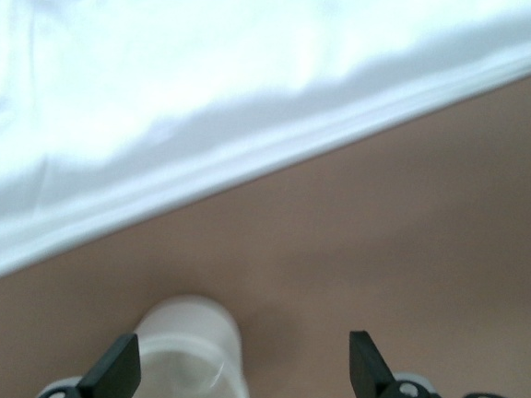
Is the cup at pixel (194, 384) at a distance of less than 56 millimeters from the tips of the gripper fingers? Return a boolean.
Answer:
False
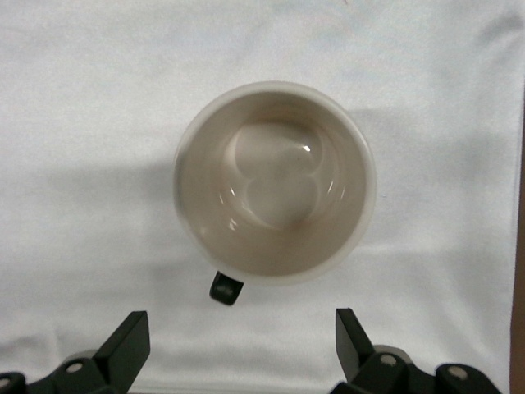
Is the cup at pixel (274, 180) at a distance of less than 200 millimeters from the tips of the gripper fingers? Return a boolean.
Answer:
True
